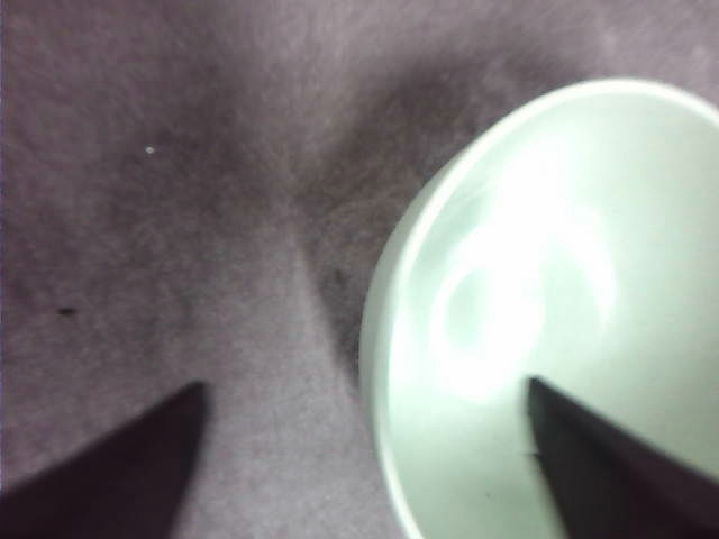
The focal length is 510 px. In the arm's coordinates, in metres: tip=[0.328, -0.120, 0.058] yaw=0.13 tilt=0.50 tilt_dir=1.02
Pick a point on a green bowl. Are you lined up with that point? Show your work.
Green bowl: at (555, 257)
Spot straight below the gripper: (372, 392)
Error right in the picture ≈ 0.075 m
Error up in the picture ≈ 0.035 m
Picture right, in the arm's axes = (cos(yaw), sin(yaw)) = (cos(0.13), sin(0.13)) = (0.992, 0.130)
Picture up, in the arm's axes = (-sin(yaw), cos(yaw)) = (-0.130, 0.992)
Move = error right × picture right + error up × picture up = 0.075 × (0.992, 0.130) + 0.035 × (-0.130, 0.992) = (0.070, 0.044) m
Goal = tip + move = (0.328, -0.120) + (0.070, 0.044) = (0.398, -0.076) m
Length of the move = √(0.070² + 0.044²) = 0.083 m
Lined up (within 0.02 m)? 0.083 ≥ 0.02, so no
